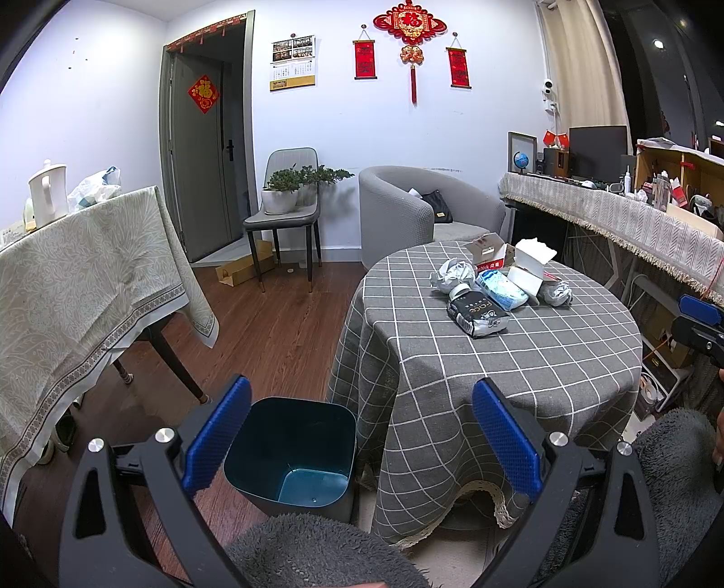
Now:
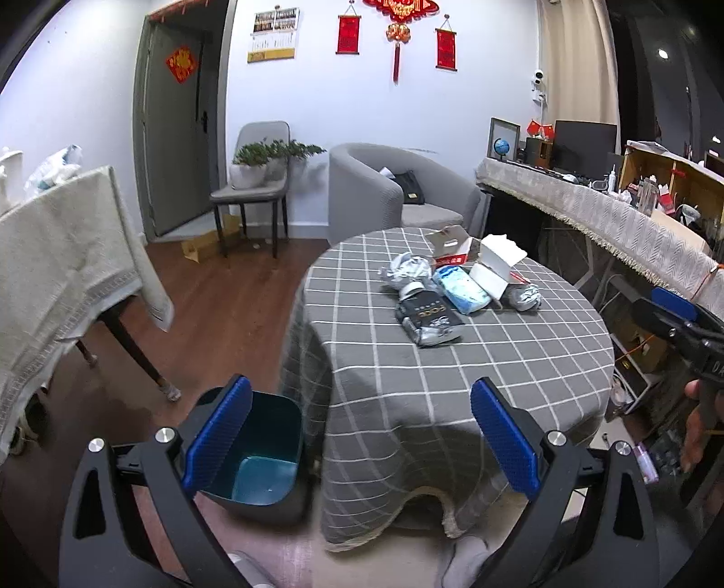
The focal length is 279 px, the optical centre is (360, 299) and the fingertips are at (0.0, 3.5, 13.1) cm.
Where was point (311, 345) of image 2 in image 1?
[370, 345]
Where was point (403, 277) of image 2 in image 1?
[452, 279]
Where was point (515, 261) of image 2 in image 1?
[547, 260]
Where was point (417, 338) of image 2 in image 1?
[470, 330]
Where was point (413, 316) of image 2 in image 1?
[464, 312]
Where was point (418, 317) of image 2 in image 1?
[469, 313]
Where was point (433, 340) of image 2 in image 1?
[484, 331]
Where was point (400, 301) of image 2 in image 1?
[451, 301]
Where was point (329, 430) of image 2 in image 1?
[392, 420]
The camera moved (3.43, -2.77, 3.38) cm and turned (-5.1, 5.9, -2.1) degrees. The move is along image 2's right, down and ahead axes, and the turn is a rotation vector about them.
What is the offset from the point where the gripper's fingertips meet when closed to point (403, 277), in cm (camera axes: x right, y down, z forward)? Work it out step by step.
In image 1: (452, 279)
Lens distortion: too large to triangulate
Depth by eye ≈ 32.3 cm
Right of the camera = (x − centre x) × depth ÷ focal length = (403 − 360) × 32.3 ÷ 279 = 5.0 cm
Down from the camera = (y − centre y) × depth ÷ focal length = (277 − 299) × 32.3 ÷ 279 = -2.5 cm
Offset = (right, down, depth) − fingertips = (5.0, -2.5, 32.3) − (0.0, 3.5, 13.1) = (5.0, -6.0, 19.2) cm
Between the fingers? no
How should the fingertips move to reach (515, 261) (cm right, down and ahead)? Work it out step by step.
In image 1: (547, 260)
Lens distortion: too large to triangulate
Depth by eye ≈ 30.2 cm
Right of the camera ≈ 19.0 cm
Down from the camera ≈ -4.6 cm
Offset = (right, down, depth) − fingertips = (19.0, -4.6, 30.2) − (0.0, 3.5, 13.1) = (19.0, -8.1, 17.1) cm
Between the fingers? no
